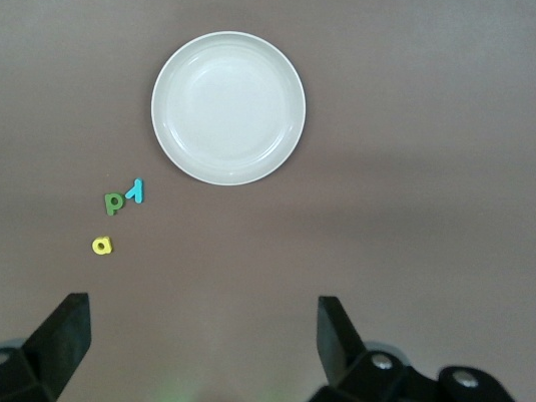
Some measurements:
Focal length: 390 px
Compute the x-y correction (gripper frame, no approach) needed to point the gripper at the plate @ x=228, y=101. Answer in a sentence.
To center the plate @ x=228, y=101 on the tool axis, the gripper moves 9mm to the right and 99mm up.
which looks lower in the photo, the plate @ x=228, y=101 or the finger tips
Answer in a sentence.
The finger tips are lower in the photo.
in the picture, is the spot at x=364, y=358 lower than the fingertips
Yes.
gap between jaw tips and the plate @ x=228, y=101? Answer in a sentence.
The separation between the fingertips and the plate @ x=228, y=101 measures 380mm.
